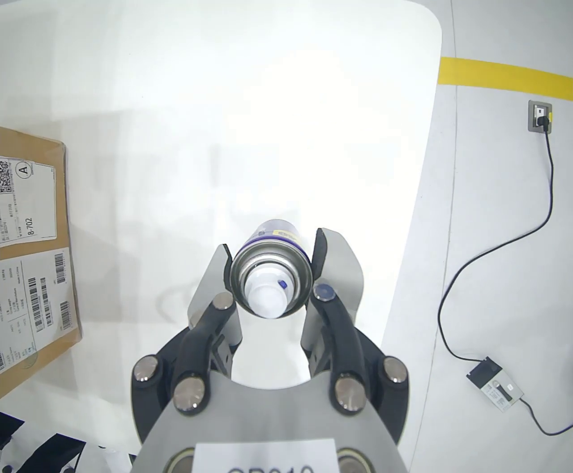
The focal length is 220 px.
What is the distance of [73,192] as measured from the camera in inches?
8.72

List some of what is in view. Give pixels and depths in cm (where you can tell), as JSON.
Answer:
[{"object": "wall-type socket", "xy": [537, 113]}, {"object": "black cable", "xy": [449, 288]}, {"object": "spray can", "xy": [273, 278], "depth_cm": 9.2}]

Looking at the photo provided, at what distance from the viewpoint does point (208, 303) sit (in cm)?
9.2

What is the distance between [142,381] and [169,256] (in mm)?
179

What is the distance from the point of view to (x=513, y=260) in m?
0.753

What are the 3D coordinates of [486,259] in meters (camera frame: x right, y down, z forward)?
(0.772, 0.095, 0.755)

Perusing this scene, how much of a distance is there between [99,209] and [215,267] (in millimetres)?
200

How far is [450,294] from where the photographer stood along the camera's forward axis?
77.7 cm

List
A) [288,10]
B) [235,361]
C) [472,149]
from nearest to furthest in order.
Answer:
[288,10]
[235,361]
[472,149]

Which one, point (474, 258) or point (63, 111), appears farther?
point (474, 258)

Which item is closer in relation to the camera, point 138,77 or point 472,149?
point 138,77

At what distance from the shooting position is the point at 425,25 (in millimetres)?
184

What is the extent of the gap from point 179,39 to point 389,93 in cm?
20.6

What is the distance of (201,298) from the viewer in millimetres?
95

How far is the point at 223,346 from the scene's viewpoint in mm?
82

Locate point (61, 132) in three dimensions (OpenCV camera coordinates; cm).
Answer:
(-22.8, -10.7, 21.1)

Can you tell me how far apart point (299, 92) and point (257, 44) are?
0.060 m

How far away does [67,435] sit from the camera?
0.279 metres
